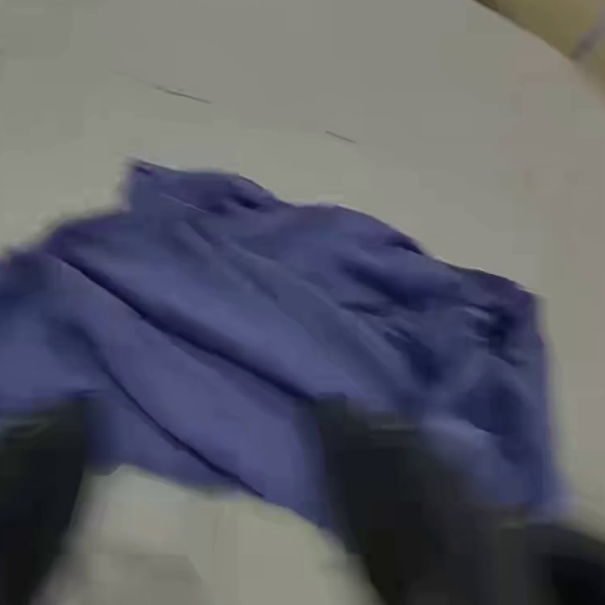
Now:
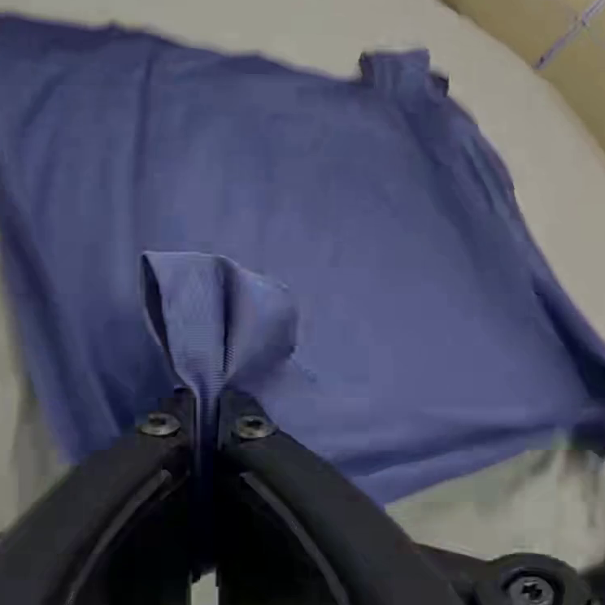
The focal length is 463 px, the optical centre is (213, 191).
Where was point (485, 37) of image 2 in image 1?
[515, 26]
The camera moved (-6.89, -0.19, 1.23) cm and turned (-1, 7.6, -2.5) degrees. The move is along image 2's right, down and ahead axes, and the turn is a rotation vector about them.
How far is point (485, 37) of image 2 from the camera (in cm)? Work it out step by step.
Same point in image 1: (515, 26)
Lens distortion: too large to triangulate
Depth by eye ≈ 110.0 cm
